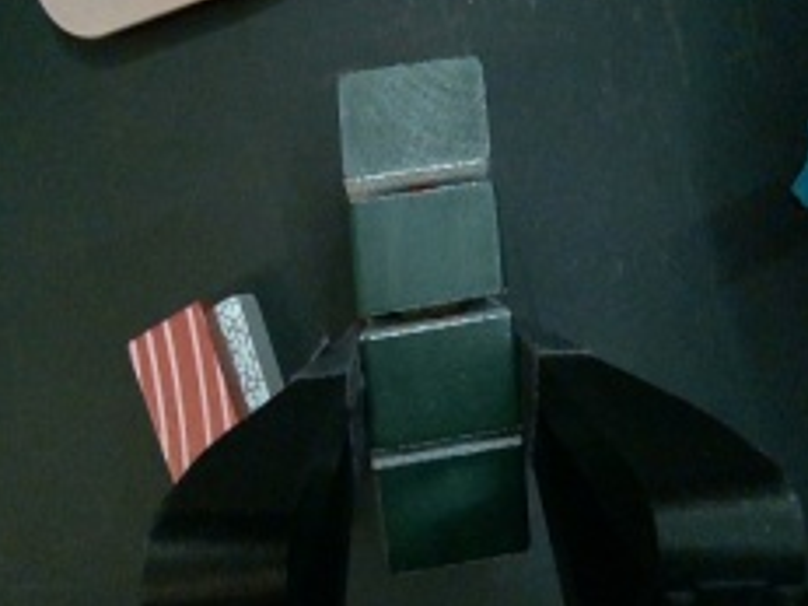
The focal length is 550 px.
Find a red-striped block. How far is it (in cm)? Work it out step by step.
Position in the image: (187, 390)
Opposite edges: (147, 407), (224, 374)
Span in the image = sqrt((224 - 147)^2 + (407 - 374)^2) = 84 px
Physical span ≈ 2.2 cm
Depth = focal length * physical span / span in the image = 550 * 2.2 / 84 = 14.4 cm
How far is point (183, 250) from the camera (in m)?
0.170
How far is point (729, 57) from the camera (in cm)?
17.1
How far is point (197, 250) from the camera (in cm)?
17.0
